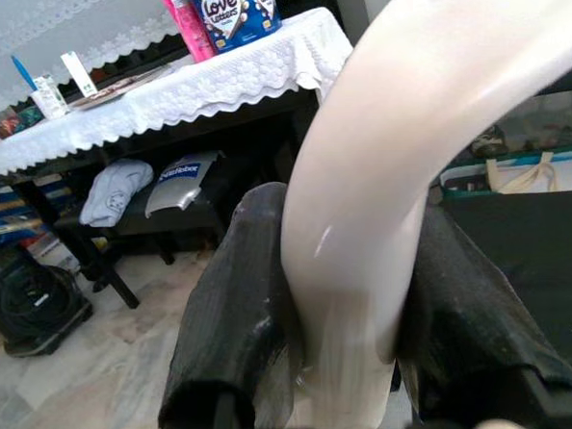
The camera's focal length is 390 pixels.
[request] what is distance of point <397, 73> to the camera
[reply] approx. 6.6 cm
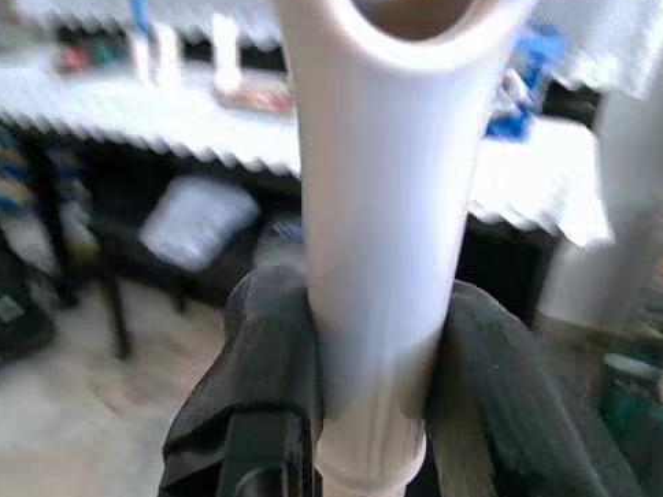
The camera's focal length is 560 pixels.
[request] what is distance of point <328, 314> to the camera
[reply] approx. 8.1 cm
